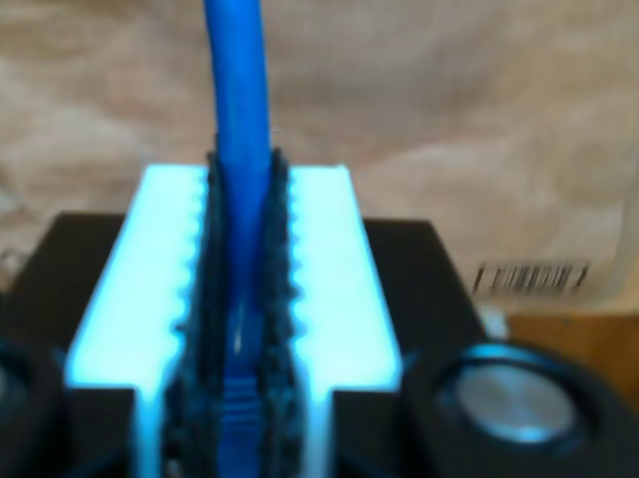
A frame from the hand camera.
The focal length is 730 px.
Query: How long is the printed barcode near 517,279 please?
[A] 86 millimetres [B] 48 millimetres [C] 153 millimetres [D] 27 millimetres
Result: A
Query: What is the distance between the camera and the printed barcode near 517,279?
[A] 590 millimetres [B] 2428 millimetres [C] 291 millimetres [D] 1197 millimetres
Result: A
